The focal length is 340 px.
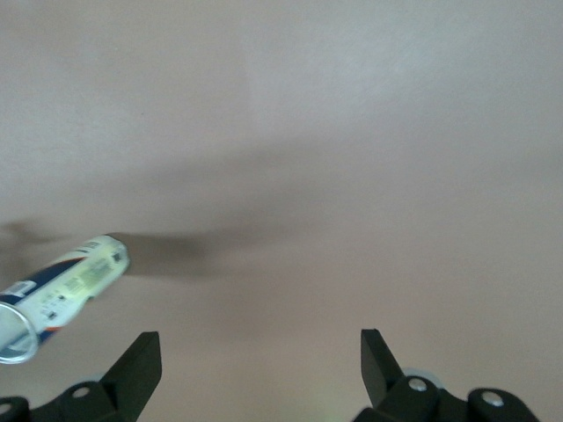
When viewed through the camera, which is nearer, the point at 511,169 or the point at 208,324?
the point at 511,169

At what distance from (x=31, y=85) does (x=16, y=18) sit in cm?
8.4

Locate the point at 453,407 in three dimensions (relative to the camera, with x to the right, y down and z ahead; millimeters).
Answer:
(51, 58, 100)

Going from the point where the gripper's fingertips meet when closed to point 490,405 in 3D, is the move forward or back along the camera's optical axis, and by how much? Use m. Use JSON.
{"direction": "back", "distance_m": 0.071}

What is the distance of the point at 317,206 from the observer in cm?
50.2

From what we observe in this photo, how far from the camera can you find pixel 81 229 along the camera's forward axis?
543 mm

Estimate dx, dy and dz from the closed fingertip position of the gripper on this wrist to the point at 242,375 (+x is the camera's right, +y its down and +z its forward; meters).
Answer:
(-0.063, 0.233, 0.442)

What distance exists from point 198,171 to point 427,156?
0.327 m

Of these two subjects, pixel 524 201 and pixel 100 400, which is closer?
pixel 100 400

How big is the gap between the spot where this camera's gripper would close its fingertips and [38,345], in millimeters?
341

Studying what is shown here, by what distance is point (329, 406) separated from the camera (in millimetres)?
612

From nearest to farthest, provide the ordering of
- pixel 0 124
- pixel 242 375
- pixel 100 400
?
pixel 100 400 < pixel 0 124 < pixel 242 375

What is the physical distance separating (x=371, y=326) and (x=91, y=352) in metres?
0.505

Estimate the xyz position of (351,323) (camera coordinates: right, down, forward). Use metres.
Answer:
(0.111, 0.183, 0.557)

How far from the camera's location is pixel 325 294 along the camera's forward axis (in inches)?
21.43

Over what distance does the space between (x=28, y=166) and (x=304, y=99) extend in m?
0.431

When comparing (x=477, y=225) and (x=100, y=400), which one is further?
(x=477, y=225)

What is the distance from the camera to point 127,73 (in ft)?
1.528

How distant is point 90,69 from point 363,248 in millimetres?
467

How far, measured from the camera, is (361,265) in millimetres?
525

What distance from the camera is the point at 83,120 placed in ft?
1.605

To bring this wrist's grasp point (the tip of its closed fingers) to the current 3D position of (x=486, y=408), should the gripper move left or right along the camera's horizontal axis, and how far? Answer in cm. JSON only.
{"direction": "right", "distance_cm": 6.6}

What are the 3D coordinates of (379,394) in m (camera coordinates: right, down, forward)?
(0.035, 0.066, 0.123)

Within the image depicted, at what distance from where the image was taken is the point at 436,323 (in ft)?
1.789

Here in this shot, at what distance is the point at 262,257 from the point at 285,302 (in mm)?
88

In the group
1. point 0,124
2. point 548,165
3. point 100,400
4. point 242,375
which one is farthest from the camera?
point 242,375

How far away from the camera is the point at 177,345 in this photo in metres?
0.597
